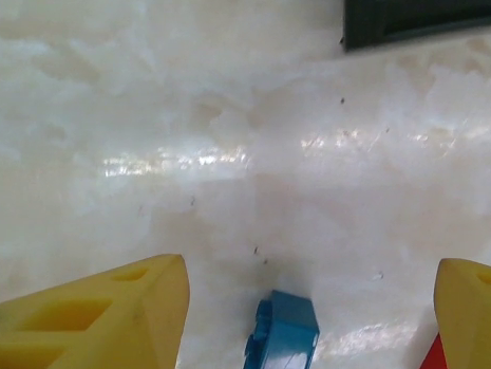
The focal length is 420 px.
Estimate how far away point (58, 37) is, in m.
0.18
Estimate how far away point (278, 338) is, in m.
0.16
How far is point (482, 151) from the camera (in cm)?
20.1
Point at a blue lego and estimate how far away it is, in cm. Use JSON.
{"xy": [281, 344], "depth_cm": 15.8}
